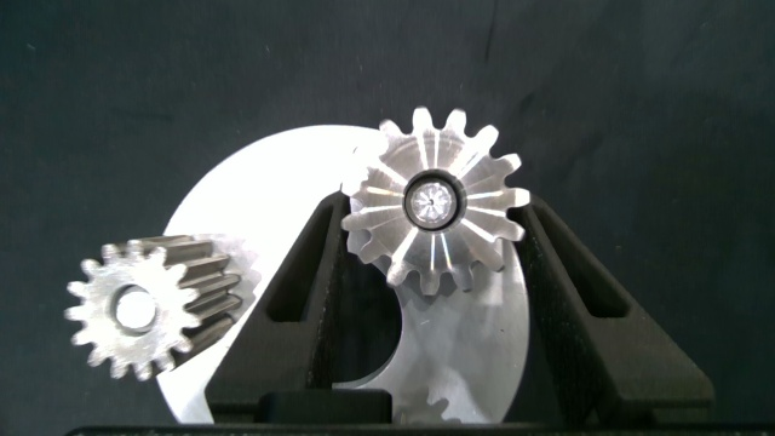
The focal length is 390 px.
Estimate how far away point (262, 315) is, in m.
0.08
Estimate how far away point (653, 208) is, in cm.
13.7
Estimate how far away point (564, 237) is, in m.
0.10
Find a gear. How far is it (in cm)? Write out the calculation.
Position in the image: (434, 195)
Endpoints: (368, 174), (522, 236)
Size in the image = √((522 − 368)² + (236 − 174)²) = 166 px
Real size ≈ 4.1 cm
Distance from the camera = focal length × real size / size in the image = 390 × 4.1 / 166 = 9.6 cm
